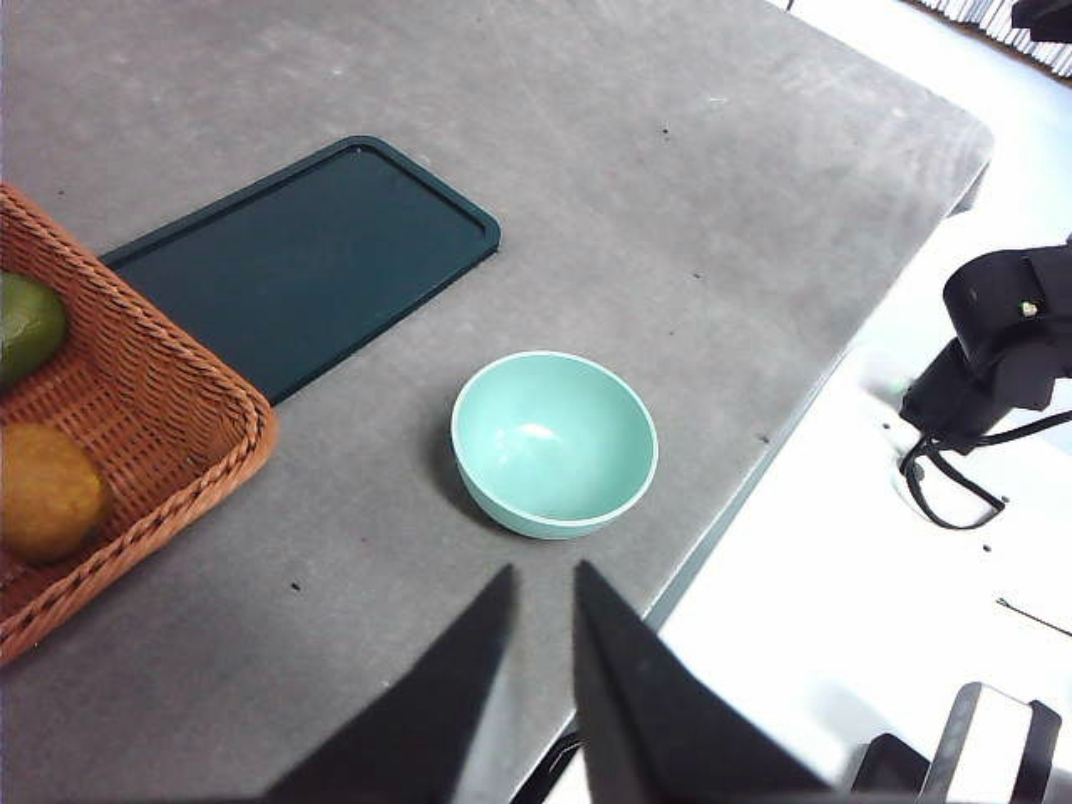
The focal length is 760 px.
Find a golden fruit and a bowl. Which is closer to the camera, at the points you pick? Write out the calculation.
Golden fruit: at (49, 489), depth ~ 35.5 cm
Bowl: at (553, 439), depth ~ 49.1 cm
Depths: 35.5 < 49.1
Closer: golden fruit
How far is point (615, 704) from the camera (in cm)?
8.4
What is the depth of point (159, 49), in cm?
66.0
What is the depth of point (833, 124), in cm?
81.6
